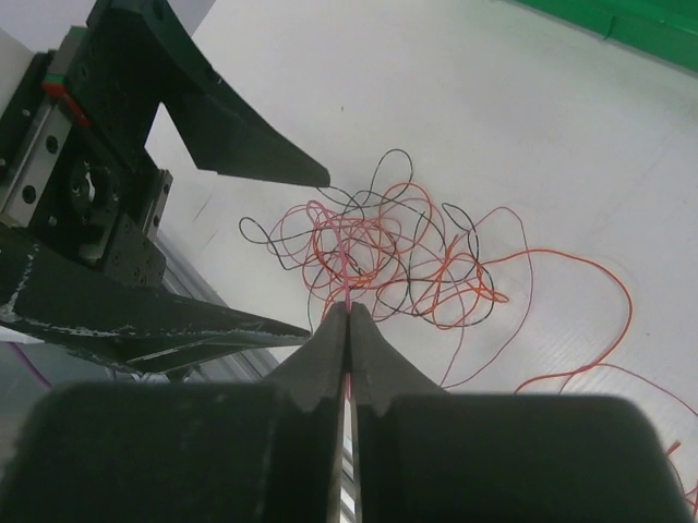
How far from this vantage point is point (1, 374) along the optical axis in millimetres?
589

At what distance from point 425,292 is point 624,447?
402 millimetres

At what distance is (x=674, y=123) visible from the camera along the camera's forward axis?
0.372 metres

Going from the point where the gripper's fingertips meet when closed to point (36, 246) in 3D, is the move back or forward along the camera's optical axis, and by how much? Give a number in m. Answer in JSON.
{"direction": "back", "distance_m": 0.030}

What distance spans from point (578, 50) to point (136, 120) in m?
0.417

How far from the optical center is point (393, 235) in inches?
17.86

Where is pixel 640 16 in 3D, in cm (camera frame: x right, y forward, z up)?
(23.7, 34.4, 20.4)

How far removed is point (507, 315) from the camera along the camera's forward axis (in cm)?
39.8

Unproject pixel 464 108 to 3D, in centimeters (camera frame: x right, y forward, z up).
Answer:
(12.0, 44.6, 16.7)

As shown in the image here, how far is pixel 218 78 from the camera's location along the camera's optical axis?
198mm

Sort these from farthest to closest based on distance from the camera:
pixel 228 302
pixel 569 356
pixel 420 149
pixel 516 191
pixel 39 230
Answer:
1. pixel 228 302
2. pixel 420 149
3. pixel 516 191
4. pixel 569 356
5. pixel 39 230

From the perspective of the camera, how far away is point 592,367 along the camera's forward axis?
366 mm

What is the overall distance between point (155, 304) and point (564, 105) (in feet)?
1.358

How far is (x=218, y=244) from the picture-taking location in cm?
54.0

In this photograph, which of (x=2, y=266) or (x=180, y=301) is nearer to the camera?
(x=2, y=266)

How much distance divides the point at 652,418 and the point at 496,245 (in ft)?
0.628

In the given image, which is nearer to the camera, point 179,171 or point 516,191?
point 516,191

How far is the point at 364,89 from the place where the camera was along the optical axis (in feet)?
1.625

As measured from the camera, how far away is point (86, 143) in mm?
169

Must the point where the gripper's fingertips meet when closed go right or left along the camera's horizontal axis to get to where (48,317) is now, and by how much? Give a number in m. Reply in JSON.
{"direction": "left", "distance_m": 0.086}

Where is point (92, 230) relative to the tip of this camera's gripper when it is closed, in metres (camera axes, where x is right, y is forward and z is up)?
(-0.106, 0.026, 0.033)

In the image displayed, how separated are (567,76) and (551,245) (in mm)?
169

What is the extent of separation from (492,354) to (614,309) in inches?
4.36

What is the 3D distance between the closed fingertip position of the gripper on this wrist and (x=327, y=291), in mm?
323

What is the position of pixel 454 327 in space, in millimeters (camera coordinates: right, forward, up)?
(101, 415, -59)

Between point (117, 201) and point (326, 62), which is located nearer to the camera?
point (117, 201)

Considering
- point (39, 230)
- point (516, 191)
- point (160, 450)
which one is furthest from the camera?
point (516, 191)
